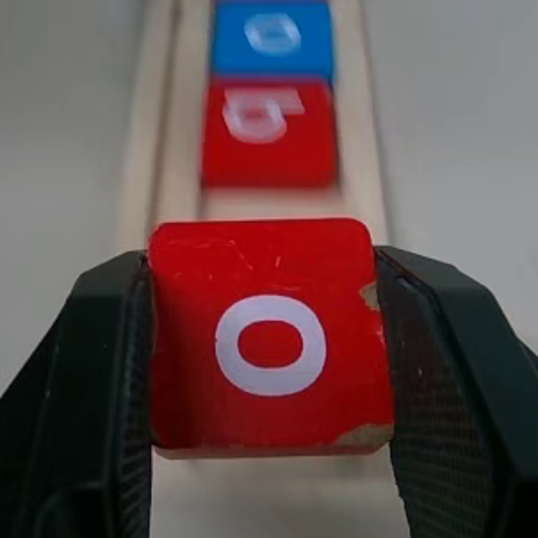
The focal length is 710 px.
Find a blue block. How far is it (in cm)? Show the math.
Pixel: (262, 38)
Edge pixels: (212, 40), (332, 40)
Size in pixels = 332 - 212 = 120 px
Physical size ~ 3.2 cm
Depth = focal length * physical size / size in pixels = 710 * 3.2 / 120 = 18.9 cm
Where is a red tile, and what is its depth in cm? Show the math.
Pixel: (269, 351)
Edge pixels: (268, 222), (273, 453)
Size in pixels = sqrt((273 - 268)**2 + (453 - 222)**2) = 231 px
Physical size ~ 3.0 cm
Depth = focal length * physical size / size in pixels = 710 * 3.0 / 231 = 9.2 cm
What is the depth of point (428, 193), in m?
0.168
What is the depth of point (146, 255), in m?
0.099
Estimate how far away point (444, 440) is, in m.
0.070
